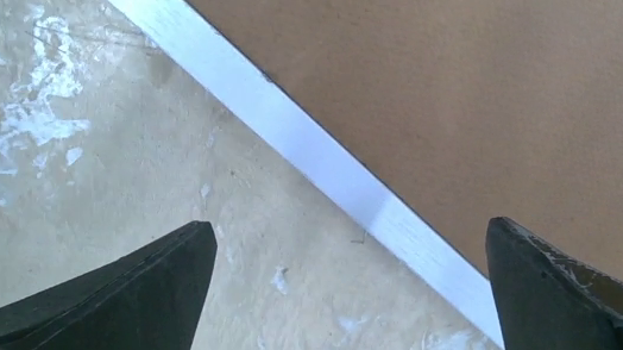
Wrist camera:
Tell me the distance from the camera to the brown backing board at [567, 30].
209 mm
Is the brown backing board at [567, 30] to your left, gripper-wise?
no
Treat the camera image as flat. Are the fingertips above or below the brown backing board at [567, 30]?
below
